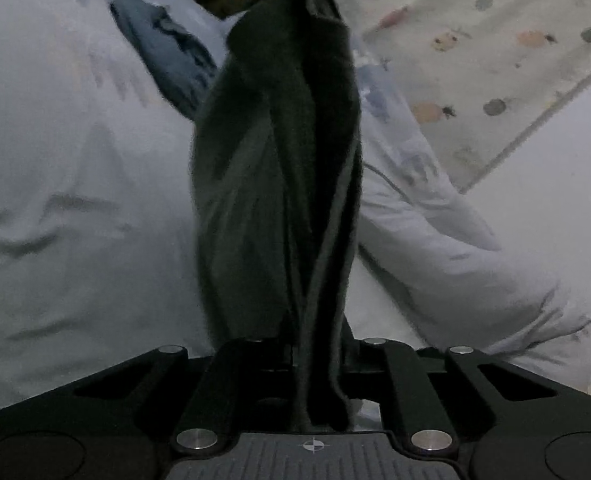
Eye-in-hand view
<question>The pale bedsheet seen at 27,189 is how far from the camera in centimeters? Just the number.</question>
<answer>22.6</answer>
